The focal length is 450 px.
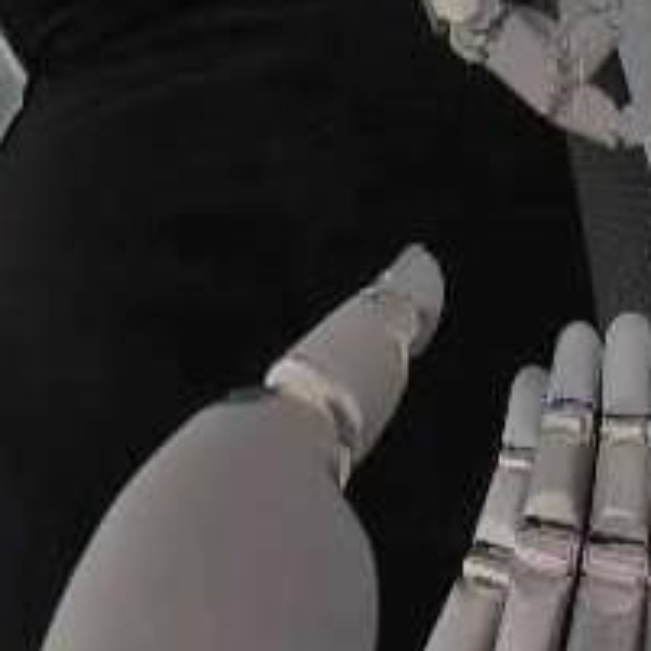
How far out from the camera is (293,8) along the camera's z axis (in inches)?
49.82

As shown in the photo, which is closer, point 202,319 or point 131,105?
point 202,319

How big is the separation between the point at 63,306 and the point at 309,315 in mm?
640

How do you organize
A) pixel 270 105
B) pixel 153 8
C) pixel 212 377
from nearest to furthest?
pixel 212 377, pixel 270 105, pixel 153 8

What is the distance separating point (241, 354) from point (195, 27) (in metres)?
1.055

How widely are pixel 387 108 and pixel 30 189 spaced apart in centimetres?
109.5

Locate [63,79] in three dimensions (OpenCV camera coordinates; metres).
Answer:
(-1.008, -0.789, 1.509)

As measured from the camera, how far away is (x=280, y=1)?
1.301m

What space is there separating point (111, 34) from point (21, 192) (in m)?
0.595

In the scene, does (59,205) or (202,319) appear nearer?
(202,319)

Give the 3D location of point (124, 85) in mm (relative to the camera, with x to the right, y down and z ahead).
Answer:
(-657, -642, 1342)

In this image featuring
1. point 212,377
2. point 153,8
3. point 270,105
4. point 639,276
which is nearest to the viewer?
point 639,276

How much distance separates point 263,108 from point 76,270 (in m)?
0.555

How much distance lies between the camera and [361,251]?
2.706 ft

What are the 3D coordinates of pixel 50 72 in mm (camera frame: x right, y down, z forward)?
(-1073, -824, 1509)

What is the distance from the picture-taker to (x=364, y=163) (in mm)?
915

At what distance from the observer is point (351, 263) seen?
2.685 ft

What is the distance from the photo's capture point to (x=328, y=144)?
96.8 centimetres

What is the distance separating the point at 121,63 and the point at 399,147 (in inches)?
43.16

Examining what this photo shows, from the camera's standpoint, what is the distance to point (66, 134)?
52.21 inches

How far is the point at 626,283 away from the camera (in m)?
0.302

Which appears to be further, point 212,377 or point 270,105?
point 270,105

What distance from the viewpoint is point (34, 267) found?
3.572 ft
